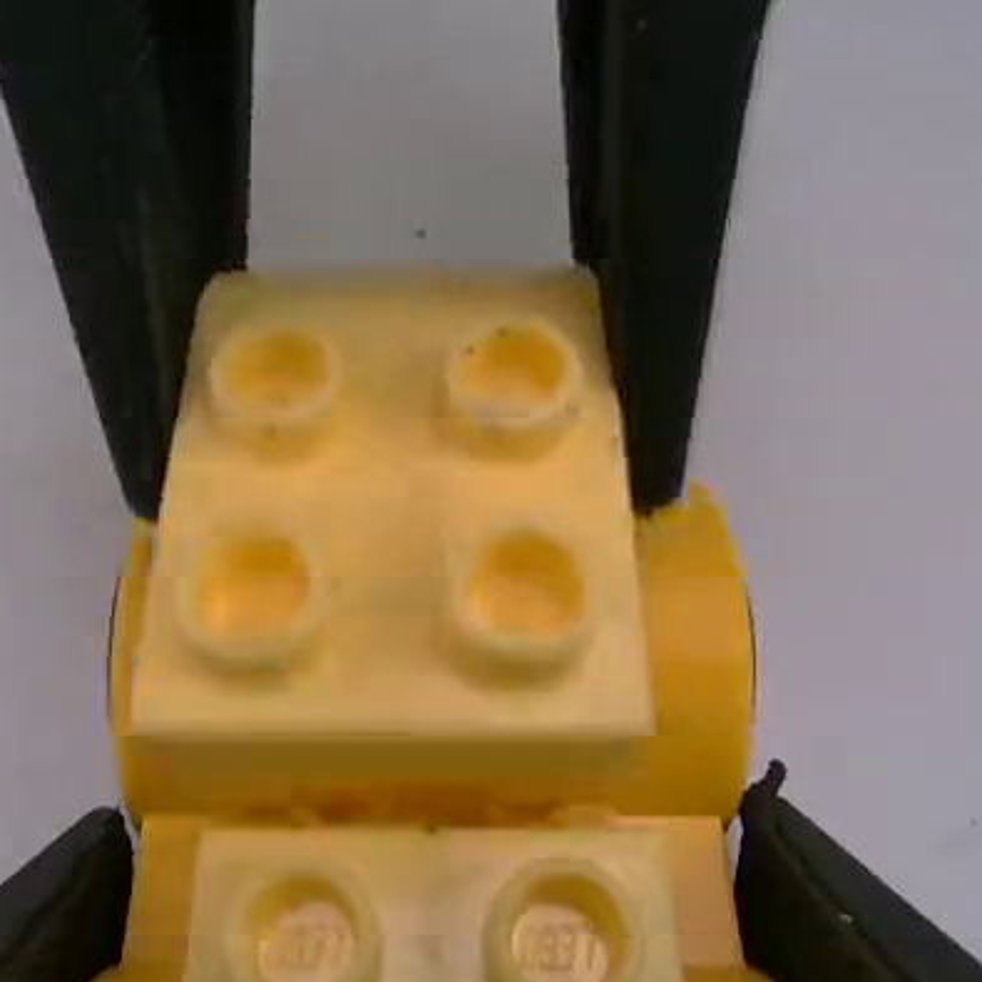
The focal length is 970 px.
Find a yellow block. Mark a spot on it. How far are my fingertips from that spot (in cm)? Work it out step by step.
Where the fingertips would meet: at (436, 858), depth ≈ 9.5 cm
Yellow block: at (396, 602), depth ≈ 6.7 cm
Ahead = object depth - fingertip depth = 6.7 - 9.5 = -2.8 cm
Right of the fingertips ≈ -0.3 cm
Down from the fingertips ≈ -2.8 cm
Total distance = √(ahead² + right² + down²) = √((-2.8)² + (-0.3)² + (-2.8)²) = 4.0 cm
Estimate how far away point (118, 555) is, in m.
0.12
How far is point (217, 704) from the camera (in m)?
0.07
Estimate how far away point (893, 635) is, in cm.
11.9
